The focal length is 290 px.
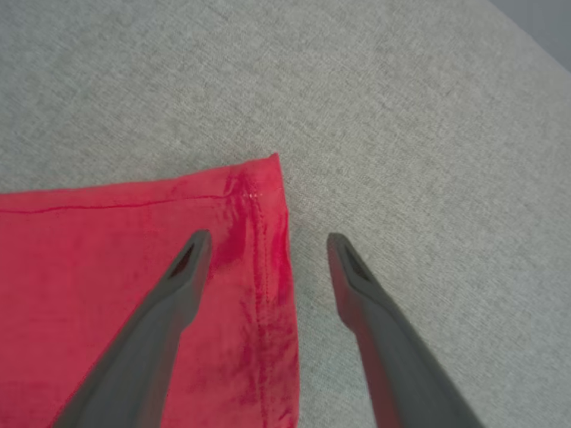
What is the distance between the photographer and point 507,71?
176 mm

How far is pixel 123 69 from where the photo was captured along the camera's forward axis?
0.125m

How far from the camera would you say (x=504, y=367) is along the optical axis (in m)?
0.170

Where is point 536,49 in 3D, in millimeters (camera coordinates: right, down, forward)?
(152, -100, 184)

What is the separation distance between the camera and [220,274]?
0.134 meters

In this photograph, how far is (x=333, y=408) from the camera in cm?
15.0

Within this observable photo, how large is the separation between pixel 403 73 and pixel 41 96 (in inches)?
6.94

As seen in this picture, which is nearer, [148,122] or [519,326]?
[148,122]

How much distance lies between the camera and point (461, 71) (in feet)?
0.548

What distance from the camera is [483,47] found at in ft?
0.567

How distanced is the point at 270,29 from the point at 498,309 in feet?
0.621

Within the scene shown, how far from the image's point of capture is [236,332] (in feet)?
0.449

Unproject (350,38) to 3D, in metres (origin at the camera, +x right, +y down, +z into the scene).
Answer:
(0.033, -0.089, 0.151)

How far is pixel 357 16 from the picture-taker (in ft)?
0.501

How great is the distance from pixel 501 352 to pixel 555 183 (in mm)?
102

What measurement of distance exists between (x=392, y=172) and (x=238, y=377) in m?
0.126

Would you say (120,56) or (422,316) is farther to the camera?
(422,316)

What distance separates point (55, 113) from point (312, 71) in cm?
12.2

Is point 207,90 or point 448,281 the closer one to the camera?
point 207,90

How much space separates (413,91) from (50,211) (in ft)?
0.614

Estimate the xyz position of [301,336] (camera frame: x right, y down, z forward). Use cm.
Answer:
(0.8, 6.0, 14.5)
